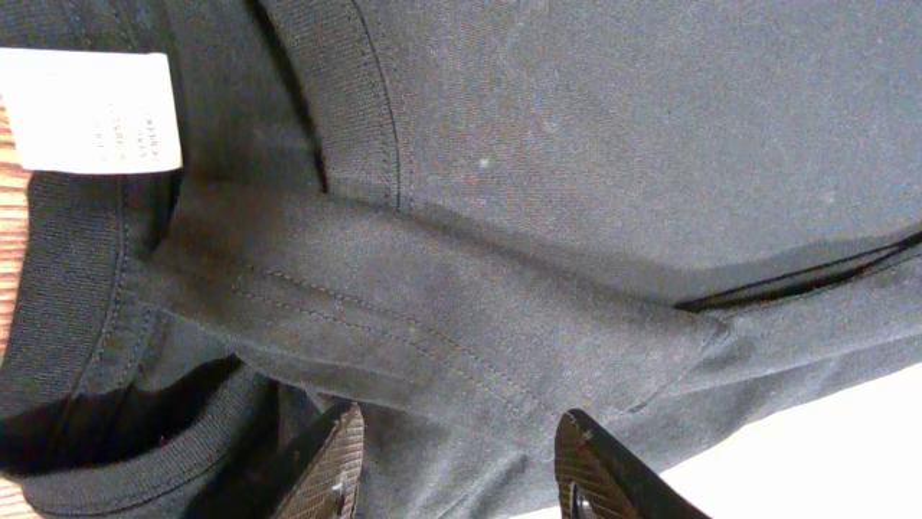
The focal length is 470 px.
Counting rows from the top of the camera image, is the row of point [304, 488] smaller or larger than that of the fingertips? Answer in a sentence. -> The row number is larger for point [304, 488].
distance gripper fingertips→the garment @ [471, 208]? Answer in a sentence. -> Measured from the fingertips, the garment @ [471, 208] is 7.0 cm away.
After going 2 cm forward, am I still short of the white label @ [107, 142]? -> Yep.
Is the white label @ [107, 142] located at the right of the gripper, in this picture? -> Nope.
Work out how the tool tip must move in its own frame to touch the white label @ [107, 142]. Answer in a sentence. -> The TCP reaches the white label @ [107, 142] after a tool-frame translation of 8.2 cm left, 5.0 cm up and 3.8 cm forward.
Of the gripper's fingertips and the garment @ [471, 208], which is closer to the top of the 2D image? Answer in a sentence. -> The garment @ [471, 208] is closer to the top edge than the gripper's fingertips.
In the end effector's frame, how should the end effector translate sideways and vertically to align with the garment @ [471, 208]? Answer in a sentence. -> The sideways and vertical offset from the gripper's axis to the garment @ [471, 208] is 0.4 cm right and 2.3 cm up.
